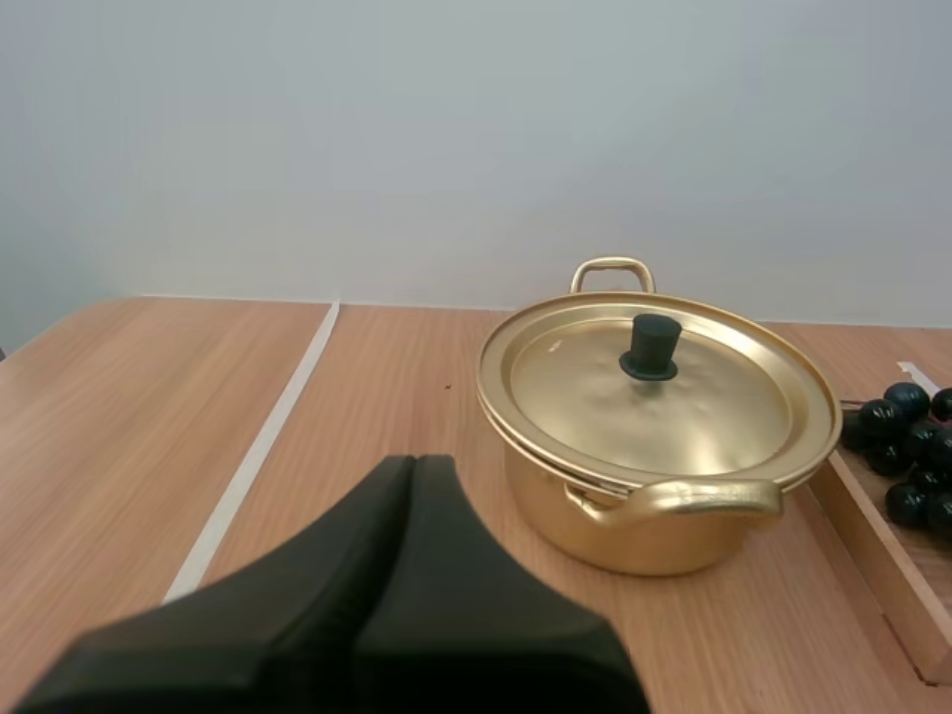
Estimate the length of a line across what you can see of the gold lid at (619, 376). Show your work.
True span ≈ 16.7 cm
Edge pixels: (509, 318), (808, 475)
Span in pixels = √((808 − 509)² + (475 − 318)²) = 338 px
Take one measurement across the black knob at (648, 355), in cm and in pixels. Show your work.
True span ≈ 3.1 cm
Edge pixels: (647, 380), (652, 315)
Span in pixels = √((652 − 647)² + (380 − 315)²) = 65 px
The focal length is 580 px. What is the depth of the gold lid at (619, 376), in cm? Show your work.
Distance from the camera = focal length × true span / span in pixels = 580 × 16.7 / 338 = 28.7 cm
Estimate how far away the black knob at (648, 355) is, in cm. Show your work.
Distance from the camera = focal length × true span / span in pixels = 580 × 3.1 / 65 = 27.7 cm
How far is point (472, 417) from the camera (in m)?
0.38
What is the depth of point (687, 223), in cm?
45.5
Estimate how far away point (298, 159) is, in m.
0.44
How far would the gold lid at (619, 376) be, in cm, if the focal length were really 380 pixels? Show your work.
Distance from the camera = focal length × true span / span in pixels = 380 × 16.7 / 338 = 18.8 cm
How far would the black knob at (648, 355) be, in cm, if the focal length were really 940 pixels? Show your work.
Distance from the camera = focal length × true span / span in pixels = 940 × 3.1 / 65 = 44.8 cm
